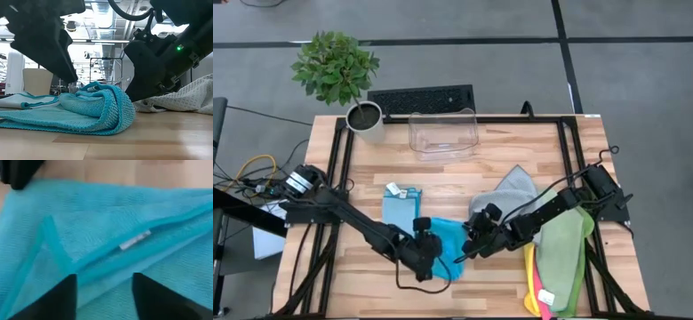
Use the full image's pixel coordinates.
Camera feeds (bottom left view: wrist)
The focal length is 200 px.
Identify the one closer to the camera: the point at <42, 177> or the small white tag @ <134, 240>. The small white tag @ <134, 240>.
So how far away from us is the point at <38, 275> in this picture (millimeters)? 146 millimeters.
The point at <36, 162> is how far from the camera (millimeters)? 151 millimeters.
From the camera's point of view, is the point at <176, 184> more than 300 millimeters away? No.
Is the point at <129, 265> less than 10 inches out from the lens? Yes.
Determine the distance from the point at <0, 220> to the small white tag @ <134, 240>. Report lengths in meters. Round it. 0.11 meters.
